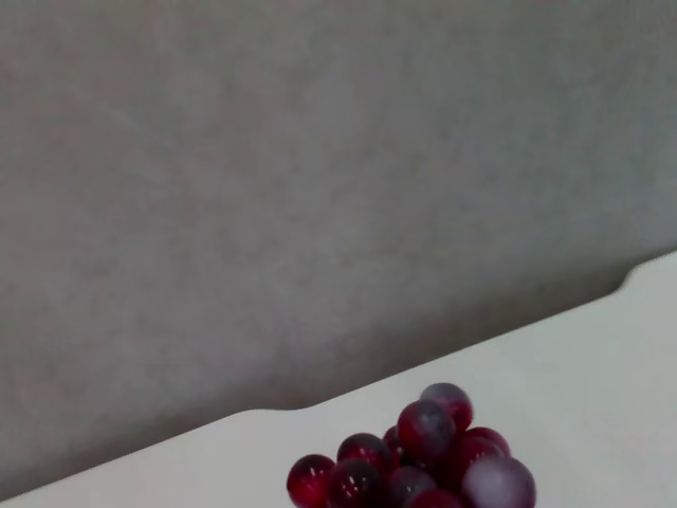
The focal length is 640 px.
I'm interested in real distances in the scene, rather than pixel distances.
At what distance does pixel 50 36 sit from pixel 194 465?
0.316 m

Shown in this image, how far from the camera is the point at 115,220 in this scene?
433 mm

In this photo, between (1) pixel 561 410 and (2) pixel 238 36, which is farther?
(1) pixel 561 410

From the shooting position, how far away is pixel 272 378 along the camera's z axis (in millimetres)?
549

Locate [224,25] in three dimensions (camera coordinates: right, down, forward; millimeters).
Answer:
(-65, -140, 394)

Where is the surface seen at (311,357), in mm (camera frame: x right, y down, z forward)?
(-17, 86, 551)

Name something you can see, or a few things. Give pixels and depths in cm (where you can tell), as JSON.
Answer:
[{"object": "grape", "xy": [424, 457]}, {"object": "grey wall", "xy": [316, 159], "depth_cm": 45.8}, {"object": "white table", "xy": [593, 360], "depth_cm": 53.8}]

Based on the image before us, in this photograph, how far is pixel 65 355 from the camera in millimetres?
471

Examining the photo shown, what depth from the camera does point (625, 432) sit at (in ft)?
1.550

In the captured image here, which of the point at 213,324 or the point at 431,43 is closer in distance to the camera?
the point at 431,43

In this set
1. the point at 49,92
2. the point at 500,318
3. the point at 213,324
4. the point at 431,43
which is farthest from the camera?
the point at 500,318

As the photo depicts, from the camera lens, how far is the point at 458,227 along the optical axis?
1.746 ft

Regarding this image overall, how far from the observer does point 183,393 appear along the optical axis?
0.526m

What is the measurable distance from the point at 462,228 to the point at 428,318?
90mm

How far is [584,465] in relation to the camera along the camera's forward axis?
453 millimetres

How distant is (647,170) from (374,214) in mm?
263

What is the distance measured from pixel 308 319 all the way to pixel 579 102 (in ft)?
0.908

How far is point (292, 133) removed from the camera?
0.443m
